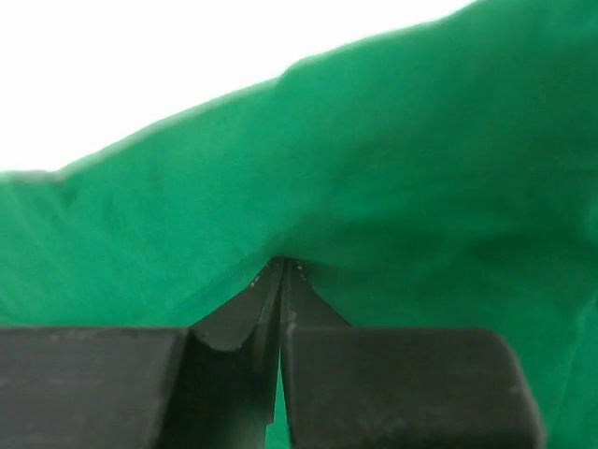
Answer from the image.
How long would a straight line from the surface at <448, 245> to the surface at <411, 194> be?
About 2.0 cm apart.
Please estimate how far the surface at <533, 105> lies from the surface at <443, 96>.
Estimated: 2.3 cm.
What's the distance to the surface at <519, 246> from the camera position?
The camera is 10.8 cm from the surface at <519, 246>.
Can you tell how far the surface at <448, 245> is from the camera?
Looks like 11.6 cm.
